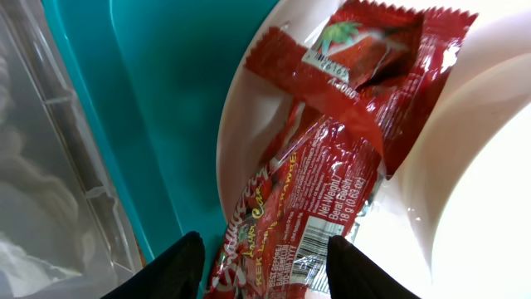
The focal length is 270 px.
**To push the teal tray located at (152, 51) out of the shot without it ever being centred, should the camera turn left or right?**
right

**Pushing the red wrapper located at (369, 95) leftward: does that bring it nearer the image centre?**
yes

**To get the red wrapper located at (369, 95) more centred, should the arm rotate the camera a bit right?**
yes

